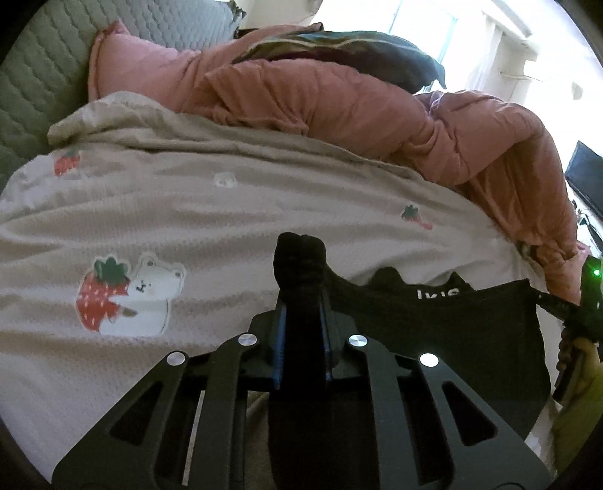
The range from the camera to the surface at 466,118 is 39.6 cm.
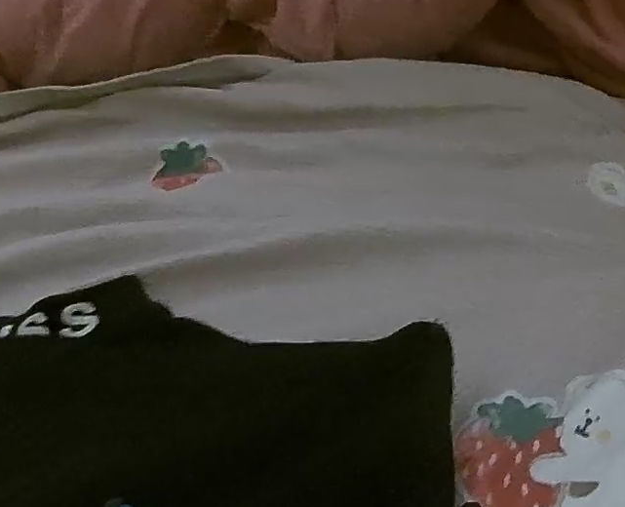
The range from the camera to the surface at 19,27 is 46.6 cm.
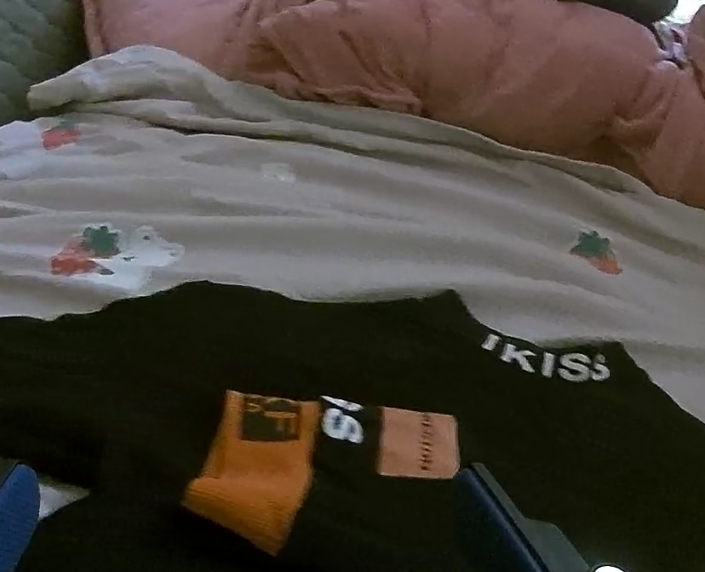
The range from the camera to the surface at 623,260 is 44.2 cm.
